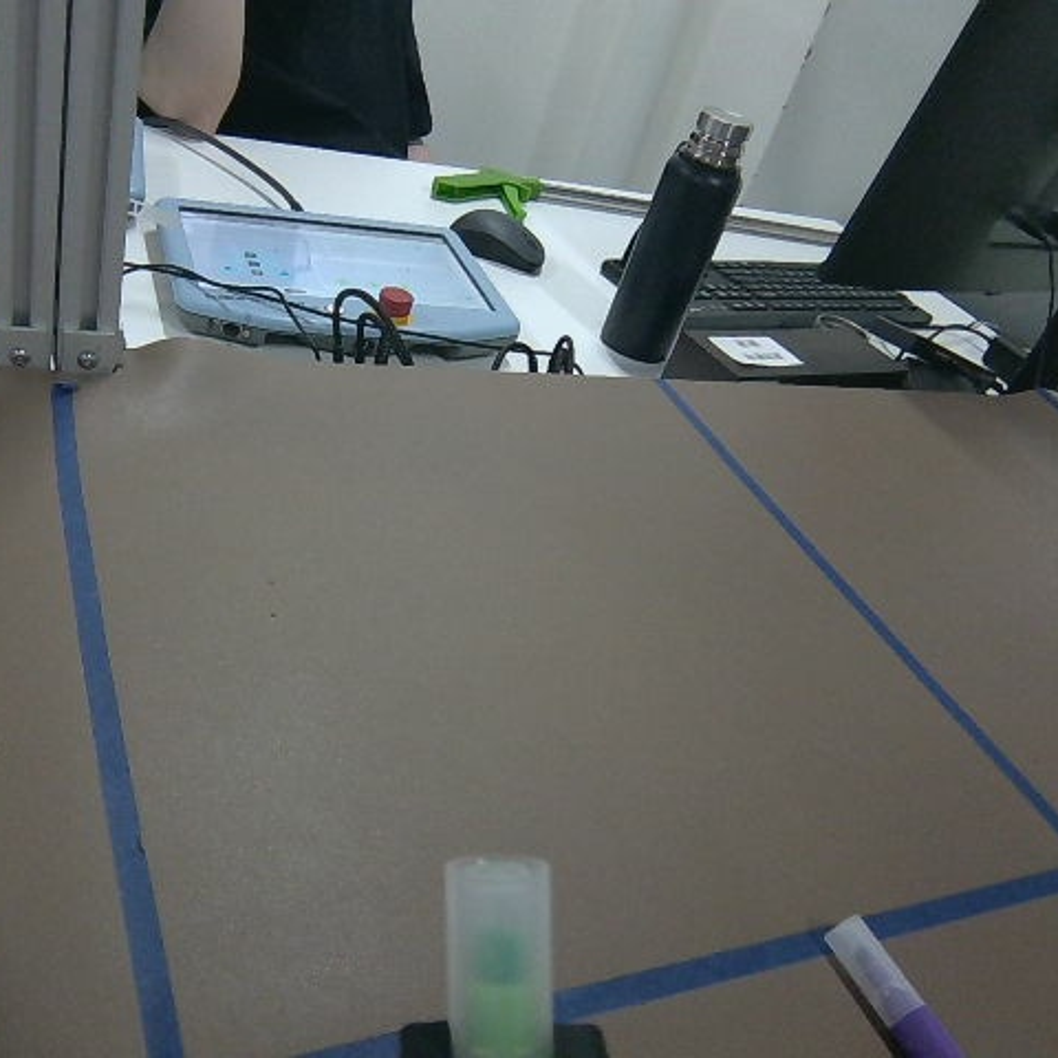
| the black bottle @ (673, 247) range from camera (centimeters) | 92.7 |
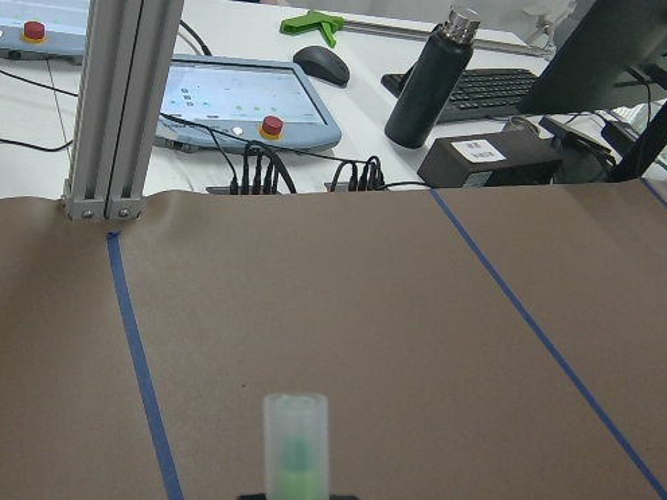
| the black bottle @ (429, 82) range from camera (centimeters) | 96.1 |
